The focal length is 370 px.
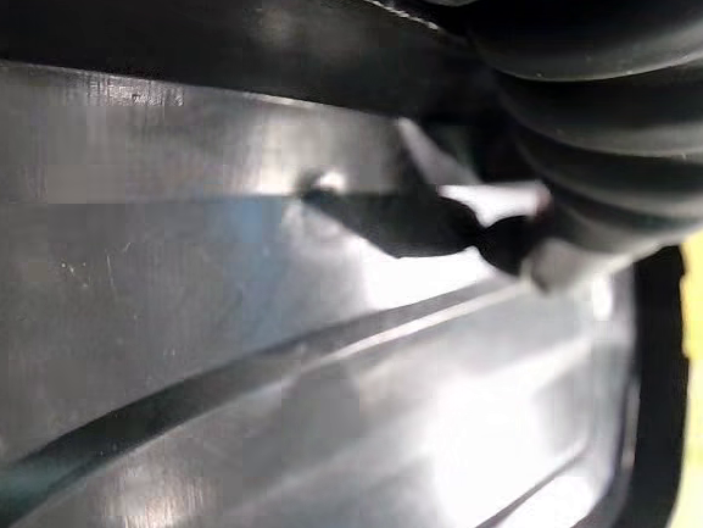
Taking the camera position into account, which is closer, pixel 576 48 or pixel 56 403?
pixel 576 48

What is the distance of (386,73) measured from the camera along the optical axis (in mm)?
84

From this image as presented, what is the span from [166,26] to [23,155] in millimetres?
33

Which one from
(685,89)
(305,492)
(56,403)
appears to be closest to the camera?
(685,89)

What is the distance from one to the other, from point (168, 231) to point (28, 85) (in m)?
0.032

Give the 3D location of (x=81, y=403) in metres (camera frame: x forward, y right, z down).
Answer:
(0.070, -0.050, 0.026)

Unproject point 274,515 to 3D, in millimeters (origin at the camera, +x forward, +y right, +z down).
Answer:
(86, -18, 58)

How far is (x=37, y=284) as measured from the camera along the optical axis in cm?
6.7

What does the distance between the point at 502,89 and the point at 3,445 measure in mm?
107

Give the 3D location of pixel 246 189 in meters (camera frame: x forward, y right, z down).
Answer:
(0.083, -0.023, -0.016)

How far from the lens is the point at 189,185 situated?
7.8cm

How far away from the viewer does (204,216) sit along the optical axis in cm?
7.9

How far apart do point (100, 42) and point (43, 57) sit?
0.010 metres

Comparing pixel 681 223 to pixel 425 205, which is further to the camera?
pixel 425 205

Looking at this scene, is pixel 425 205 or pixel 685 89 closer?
pixel 685 89

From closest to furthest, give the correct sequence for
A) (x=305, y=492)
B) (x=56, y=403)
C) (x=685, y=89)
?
(x=685, y=89)
(x=56, y=403)
(x=305, y=492)

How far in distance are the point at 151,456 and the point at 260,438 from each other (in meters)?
0.021

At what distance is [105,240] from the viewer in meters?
0.072

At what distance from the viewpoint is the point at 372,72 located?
83mm

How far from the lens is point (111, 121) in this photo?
0.235ft

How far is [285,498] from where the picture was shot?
0.087 metres

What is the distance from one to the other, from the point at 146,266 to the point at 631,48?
3.31 inches

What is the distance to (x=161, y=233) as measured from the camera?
2.99 inches
